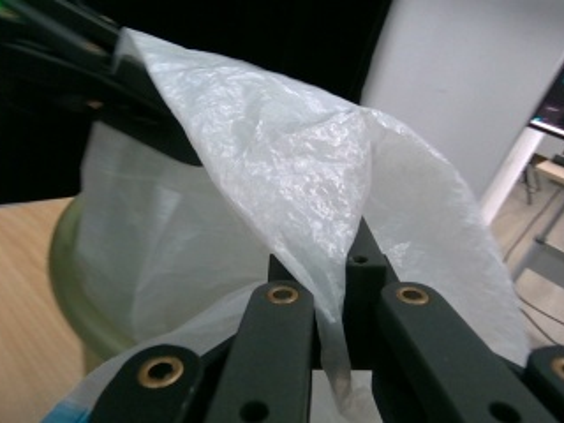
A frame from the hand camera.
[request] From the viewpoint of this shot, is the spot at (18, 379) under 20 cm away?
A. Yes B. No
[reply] B
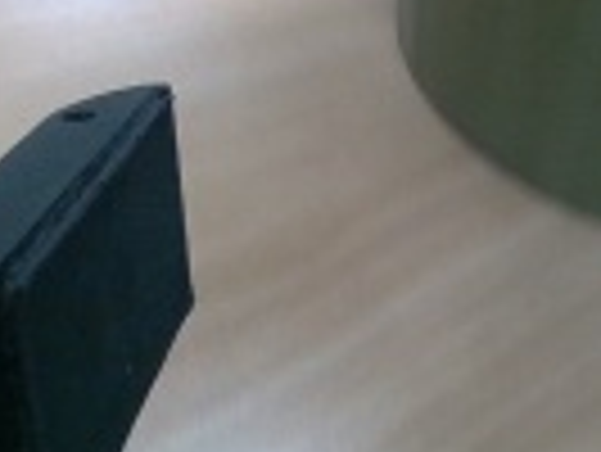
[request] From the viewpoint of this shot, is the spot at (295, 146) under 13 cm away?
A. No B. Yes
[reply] A
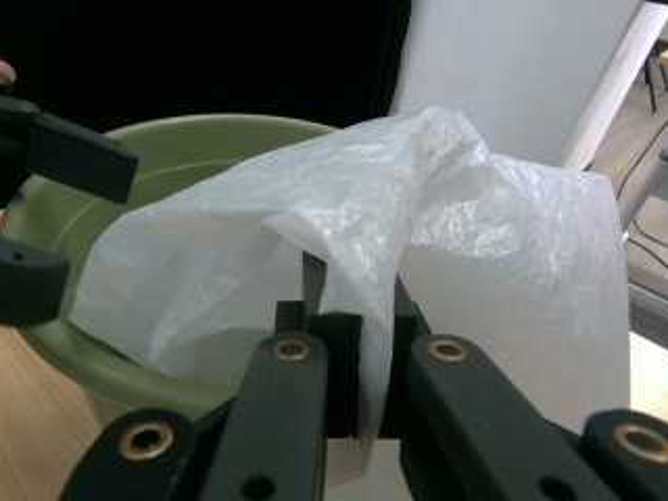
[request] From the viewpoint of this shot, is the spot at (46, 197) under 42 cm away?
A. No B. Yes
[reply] B
